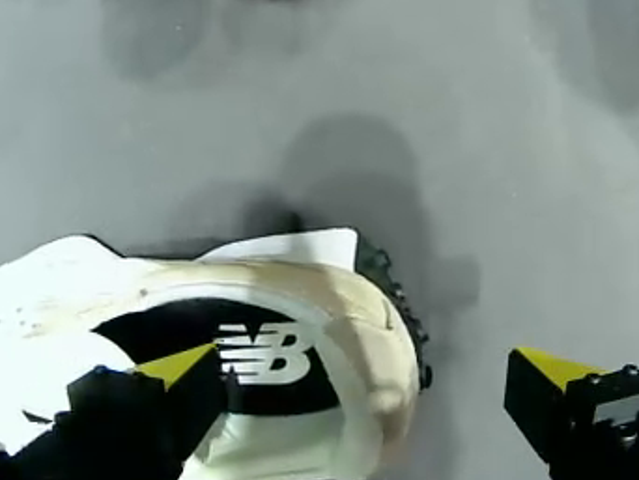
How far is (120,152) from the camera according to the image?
0.20 m

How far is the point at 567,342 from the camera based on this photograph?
218mm

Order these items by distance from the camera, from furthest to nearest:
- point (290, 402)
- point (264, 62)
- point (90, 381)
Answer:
1. point (264, 62)
2. point (290, 402)
3. point (90, 381)

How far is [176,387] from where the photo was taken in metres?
0.08

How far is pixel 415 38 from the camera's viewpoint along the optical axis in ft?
0.65

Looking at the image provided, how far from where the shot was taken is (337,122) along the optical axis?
0.20m

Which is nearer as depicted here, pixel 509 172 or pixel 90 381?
pixel 90 381

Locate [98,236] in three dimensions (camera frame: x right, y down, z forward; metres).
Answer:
(-0.129, 0.000, 0.205)

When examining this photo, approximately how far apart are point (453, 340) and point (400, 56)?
0.542 ft

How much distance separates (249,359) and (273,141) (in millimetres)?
110

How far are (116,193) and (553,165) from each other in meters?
0.26

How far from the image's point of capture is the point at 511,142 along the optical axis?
0.21 m

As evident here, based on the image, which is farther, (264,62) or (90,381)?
(264,62)

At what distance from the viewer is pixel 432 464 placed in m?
0.22

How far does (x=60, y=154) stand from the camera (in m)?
0.20

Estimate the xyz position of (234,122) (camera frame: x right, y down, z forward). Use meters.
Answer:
(-0.047, -0.061, 0.202)

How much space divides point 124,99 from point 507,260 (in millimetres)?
241
